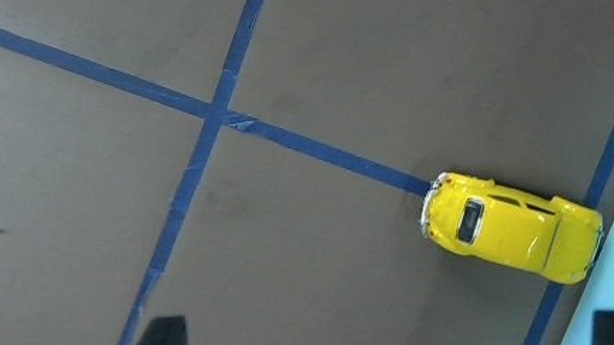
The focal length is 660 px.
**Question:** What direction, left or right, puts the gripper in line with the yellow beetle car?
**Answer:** right

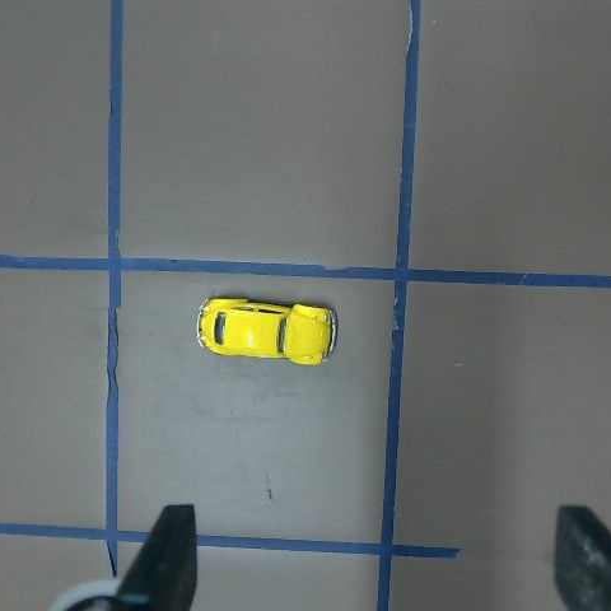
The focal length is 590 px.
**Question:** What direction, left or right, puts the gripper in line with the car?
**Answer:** left

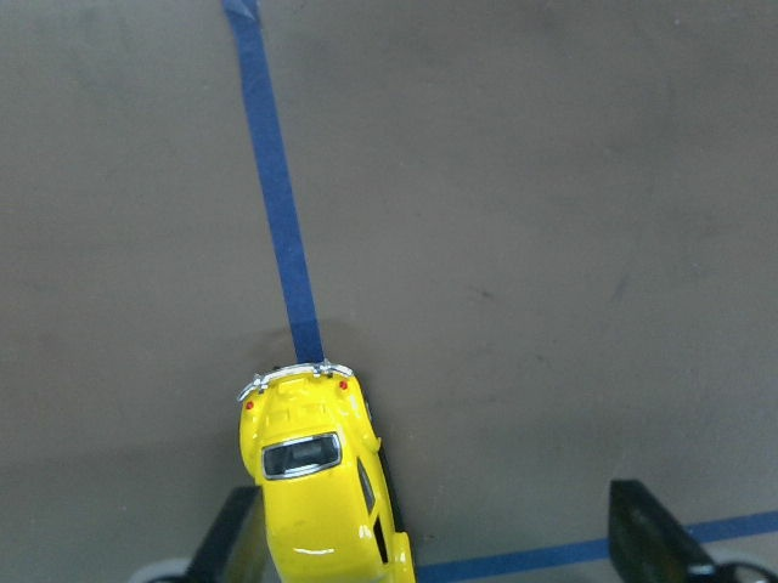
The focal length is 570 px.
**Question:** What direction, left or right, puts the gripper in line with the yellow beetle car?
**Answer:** left

